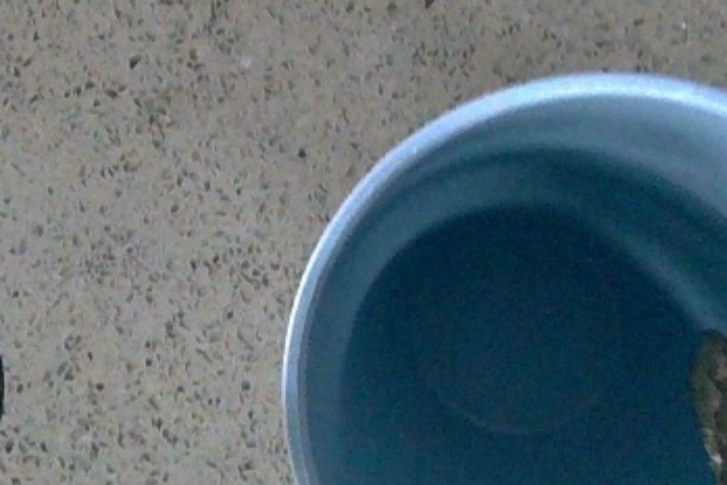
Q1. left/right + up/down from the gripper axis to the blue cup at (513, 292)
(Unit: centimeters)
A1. Right: 5.2 centimeters / down: 5.2 centimeters.

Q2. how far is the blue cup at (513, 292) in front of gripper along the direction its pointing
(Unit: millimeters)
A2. 82 millimeters.

